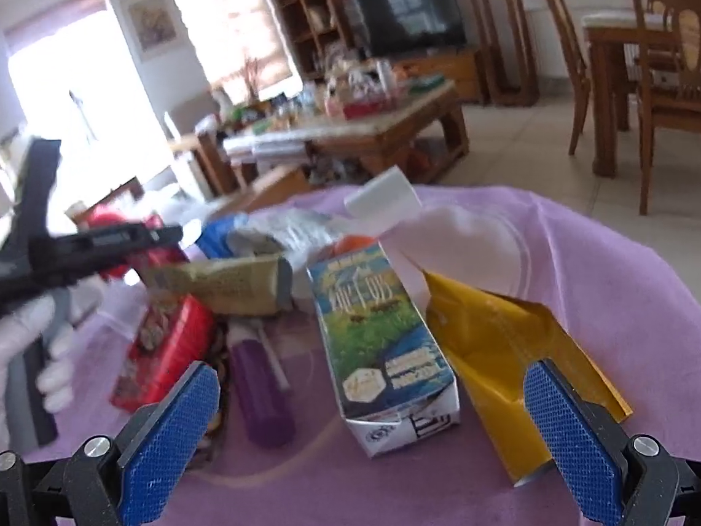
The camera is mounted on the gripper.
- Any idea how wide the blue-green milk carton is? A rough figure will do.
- 4 cm.
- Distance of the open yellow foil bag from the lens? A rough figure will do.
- 14 cm.
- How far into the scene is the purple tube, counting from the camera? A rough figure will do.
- 16 cm.
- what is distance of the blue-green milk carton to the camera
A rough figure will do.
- 14 cm.
